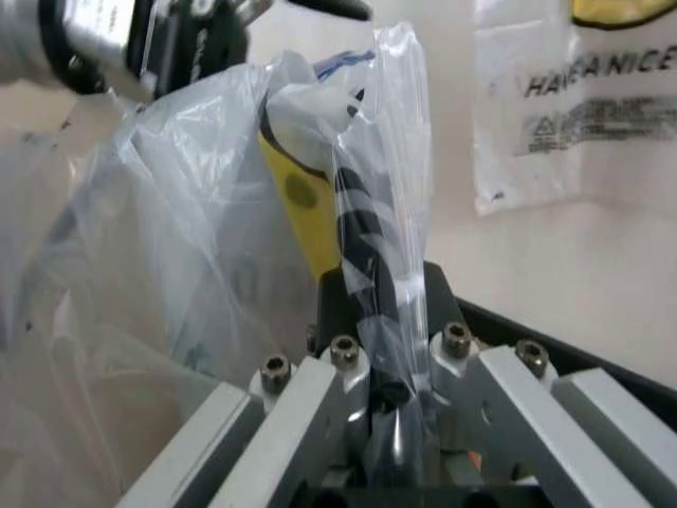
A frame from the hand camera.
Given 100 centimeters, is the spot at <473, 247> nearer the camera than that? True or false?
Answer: True
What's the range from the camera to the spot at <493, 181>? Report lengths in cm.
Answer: 42.0 centimeters
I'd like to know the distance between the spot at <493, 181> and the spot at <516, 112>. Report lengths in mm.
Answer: 67 millimeters
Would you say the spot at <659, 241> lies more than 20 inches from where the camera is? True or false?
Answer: False
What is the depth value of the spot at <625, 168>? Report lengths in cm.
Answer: 35.7 centimeters
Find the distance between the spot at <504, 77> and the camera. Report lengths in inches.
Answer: 14.3 inches
